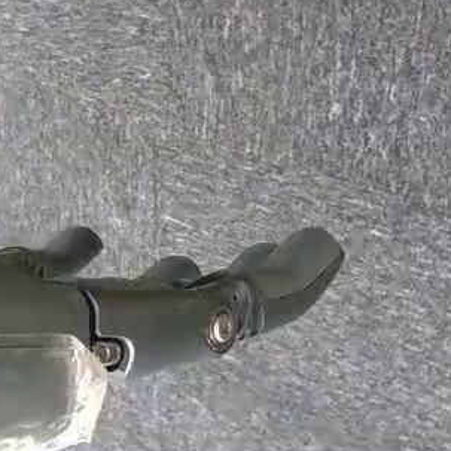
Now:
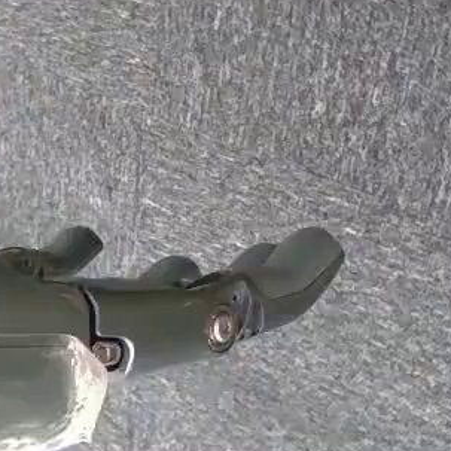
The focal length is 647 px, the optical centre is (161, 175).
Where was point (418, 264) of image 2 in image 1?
[450, 262]
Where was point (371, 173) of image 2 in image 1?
[394, 172]
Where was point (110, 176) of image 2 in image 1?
[128, 194]
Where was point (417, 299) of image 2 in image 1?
out of view
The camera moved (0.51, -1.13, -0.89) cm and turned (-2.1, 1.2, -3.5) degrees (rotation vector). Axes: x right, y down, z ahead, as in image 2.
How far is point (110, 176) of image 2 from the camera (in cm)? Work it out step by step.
Match in image 1: (128, 194)
Lens distortion: small
Without the rotation = (128, 194) rotated by (2.1, -1.2, 3.5) degrees = (114, 168)
Disparity in y = 168 - 176 = -8 px, too small to triangulate
Depth by eye ≈ 89.5 cm
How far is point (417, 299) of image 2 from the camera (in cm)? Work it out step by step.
Match in image 1: out of view, so can't triangulate
Depth by eye ≈ 65.7 cm
